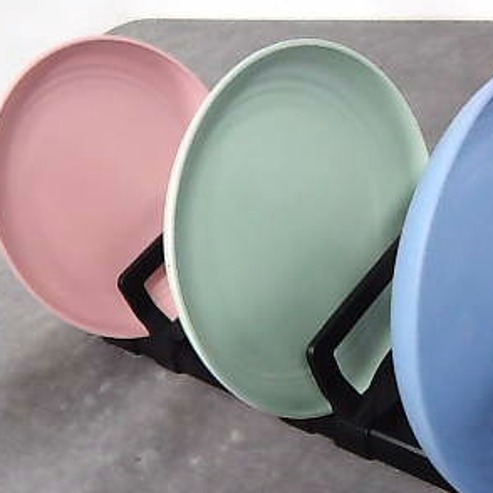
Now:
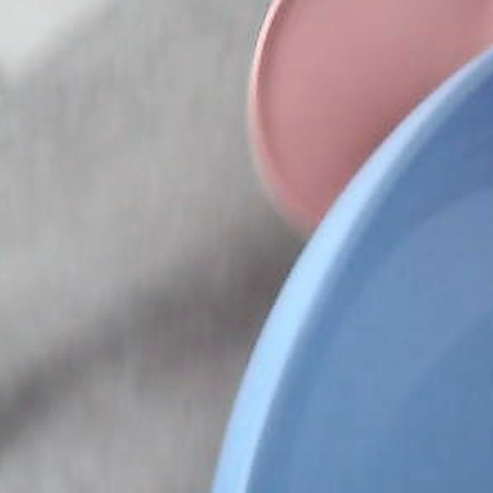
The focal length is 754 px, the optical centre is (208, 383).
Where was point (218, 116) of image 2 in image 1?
out of view
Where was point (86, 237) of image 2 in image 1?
out of view
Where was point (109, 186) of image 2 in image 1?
out of view
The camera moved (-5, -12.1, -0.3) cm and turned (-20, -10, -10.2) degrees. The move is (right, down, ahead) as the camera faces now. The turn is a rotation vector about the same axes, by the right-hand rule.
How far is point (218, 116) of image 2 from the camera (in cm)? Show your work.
Match in image 1: out of view, so can't triangulate
Estimated depth ~ 64.7 cm
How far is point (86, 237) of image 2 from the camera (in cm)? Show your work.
Match in image 1: out of view, so can't triangulate
Estimated depth ~ 64.4 cm
